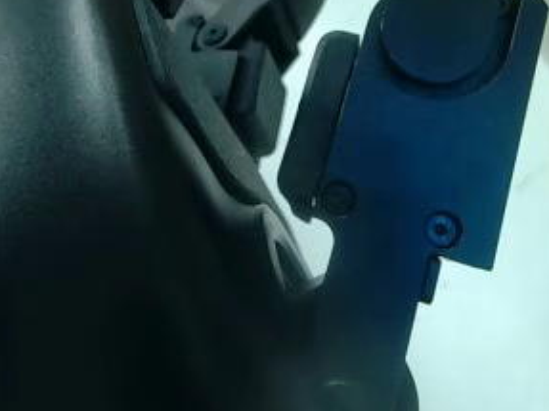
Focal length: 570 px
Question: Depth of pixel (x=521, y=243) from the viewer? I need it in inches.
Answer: 9.2 inches.

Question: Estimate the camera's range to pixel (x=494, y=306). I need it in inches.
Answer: 9.2 inches.

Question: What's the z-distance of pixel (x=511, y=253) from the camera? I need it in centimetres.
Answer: 23.7 centimetres.

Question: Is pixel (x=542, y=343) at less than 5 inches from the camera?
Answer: No.

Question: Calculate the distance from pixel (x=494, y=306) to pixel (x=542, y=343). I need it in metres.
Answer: 0.024 metres.

